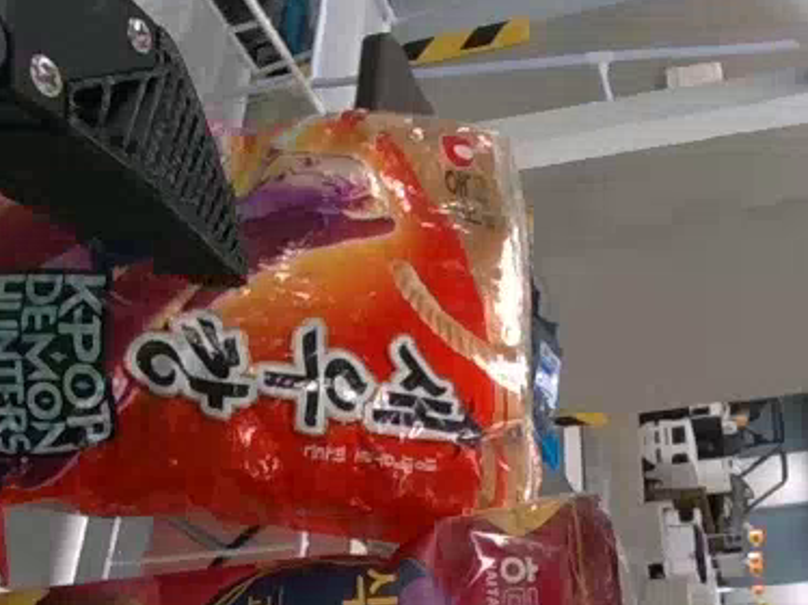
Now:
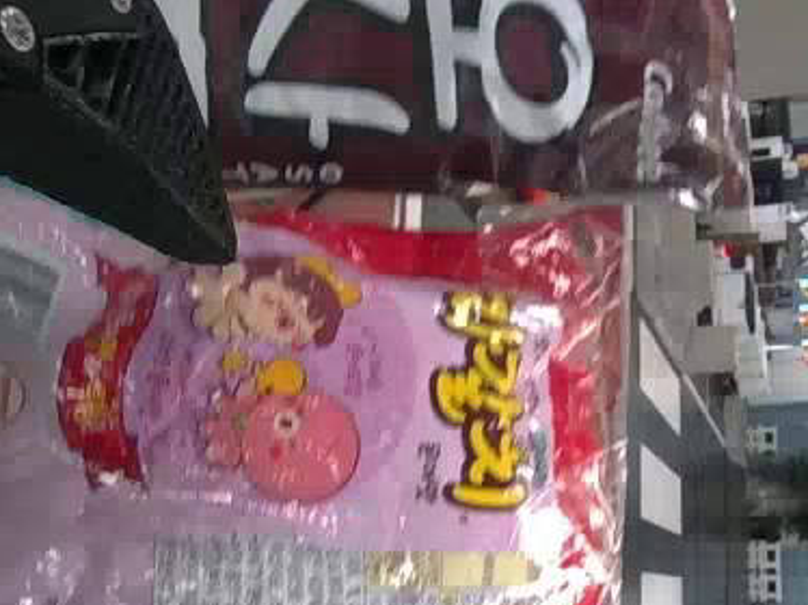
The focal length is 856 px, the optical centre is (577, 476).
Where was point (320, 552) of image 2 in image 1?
out of view
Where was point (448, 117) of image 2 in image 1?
out of view
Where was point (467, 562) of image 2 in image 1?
out of view
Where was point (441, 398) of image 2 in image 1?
out of view
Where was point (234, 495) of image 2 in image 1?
out of view
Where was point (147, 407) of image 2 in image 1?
out of view
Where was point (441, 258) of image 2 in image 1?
out of view
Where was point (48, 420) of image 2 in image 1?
out of view
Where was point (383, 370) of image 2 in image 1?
out of view
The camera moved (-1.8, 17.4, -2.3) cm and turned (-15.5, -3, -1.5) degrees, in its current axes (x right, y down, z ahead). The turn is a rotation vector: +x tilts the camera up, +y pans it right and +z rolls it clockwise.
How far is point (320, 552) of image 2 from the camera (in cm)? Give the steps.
Match in image 1: out of view, so can't triangulate
Depth ≈ 19.1 cm
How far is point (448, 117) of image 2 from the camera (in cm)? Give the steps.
Match in image 1: out of view, so can't triangulate
Depth ≈ 23.3 cm
